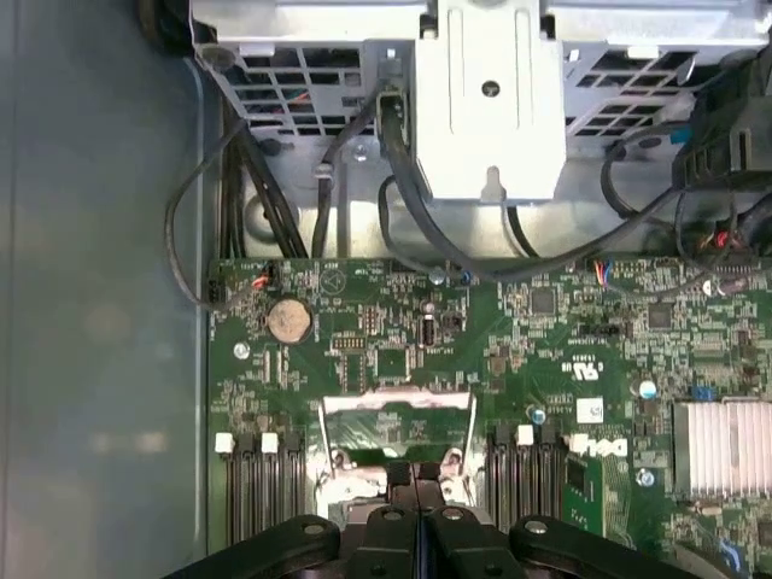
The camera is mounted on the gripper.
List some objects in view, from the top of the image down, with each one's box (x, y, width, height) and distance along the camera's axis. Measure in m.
1. black cable: [311, 90, 67, 168]; 0.209 m
2. black cable: [381, 105, 297, 177]; 0.163 m
3. black cable: [164, 121, 89, 190]; 0.210 m
4. black cable: [601, 123, 88, 107]; 0.223 m
5. black cable: [239, 129, 70, 129]; 0.241 m
6. black cable: [378, 175, 84, 104]; 0.230 m
7. black cable: [507, 206, 32, 51]; 0.237 m
8. green motherboard: [207, 257, 565, 316]; 0.231 m
9. silver heatsink: [673, 402, 99, 95]; 0.223 m
10. black memory slot: [485, 435, 17, 93]; 0.227 m
11. black memory slot: [536, 446, 16, 70]; 0.225 m
12. black memory slot: [497, 446, 17, 84]; 0.227 m
13. black memory slot: [515, 446, 17, 73]; 0.227 m
14. black memory slot: [282, 452, 23, 68]; 0.226 m
15. black memory slot: [240, 454, 15, 86]; 0.224 m
16. black memory slot: [251, 454, 12, 79]; 0.225 m
17. black memory slot: [261, 454, 12, 77]; 0.224 m
18. black memory slot: [223, 457, 13, 88]; 0.225 m

